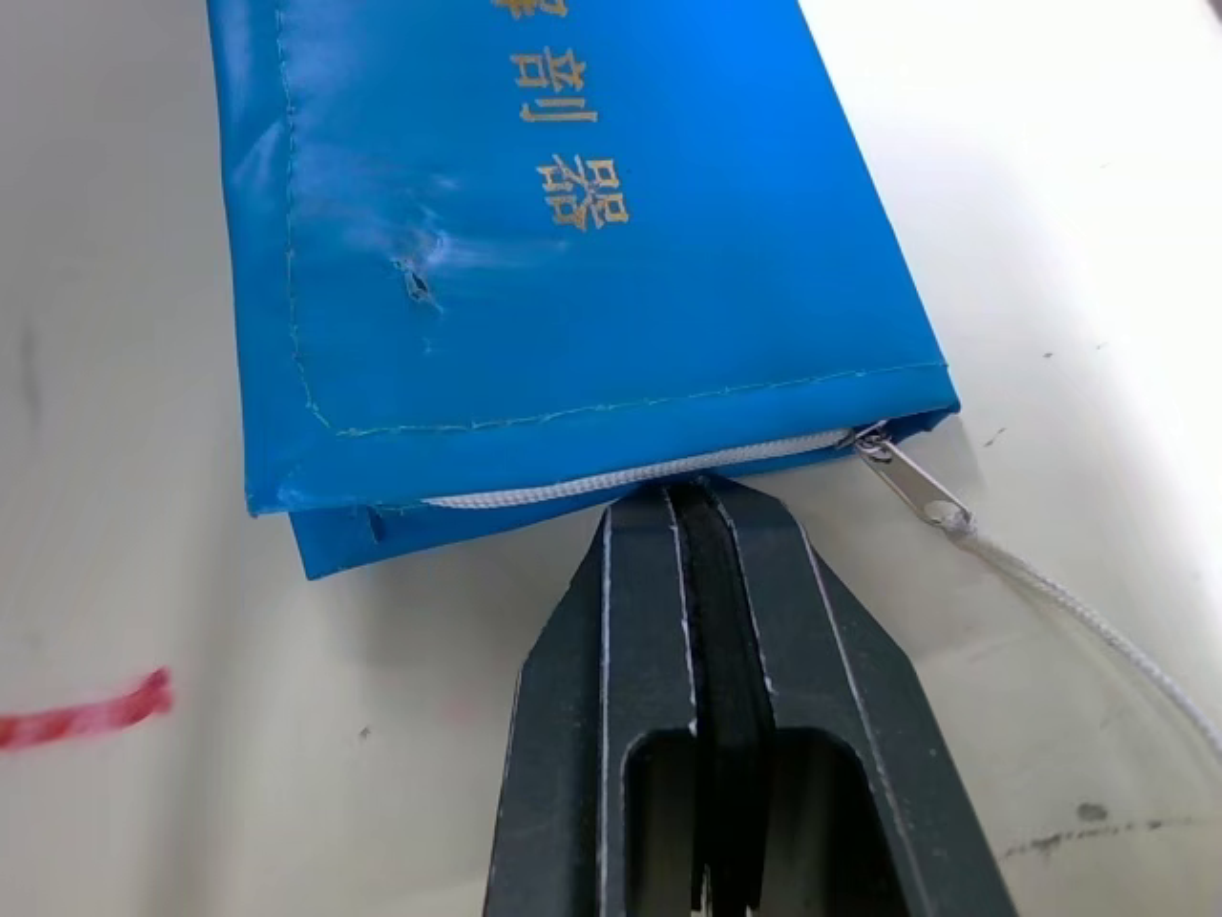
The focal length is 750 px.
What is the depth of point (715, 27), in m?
0.112
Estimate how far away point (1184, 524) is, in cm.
10.8
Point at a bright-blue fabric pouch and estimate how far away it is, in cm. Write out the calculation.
Pixel: (562, 247)
Edge pixels: (235, 290), (893, 240)
Size in the image = √((893 - 235)² + (290 - 240)²) = 660 px
True size ≈ 8.7 cm
Distance = focal length · true size / size in the image = 750 · 8.7 / 660 = 9.9 cm
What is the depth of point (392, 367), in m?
0.085
